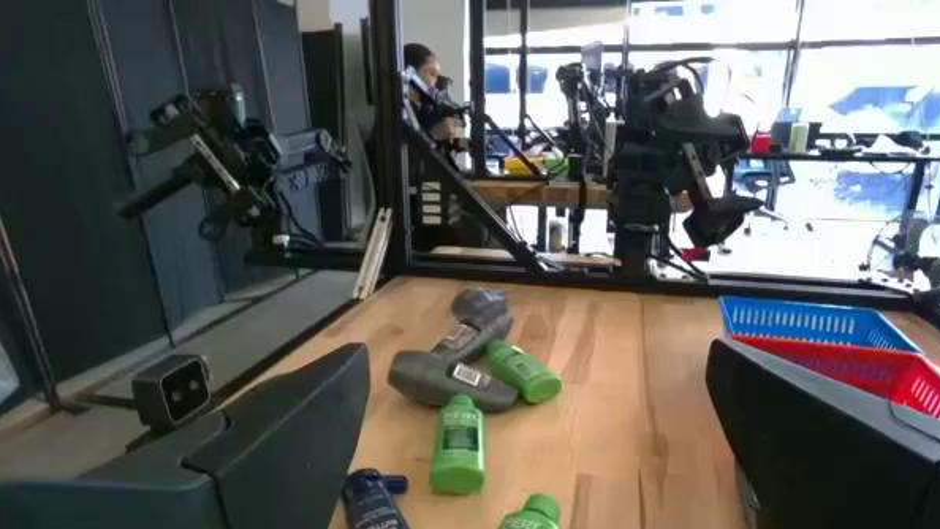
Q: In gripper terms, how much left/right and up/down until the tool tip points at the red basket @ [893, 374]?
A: Right: 31.4 centimetres, down: 16.2 centimetres
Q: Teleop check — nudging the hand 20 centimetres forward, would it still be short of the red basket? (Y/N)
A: Y
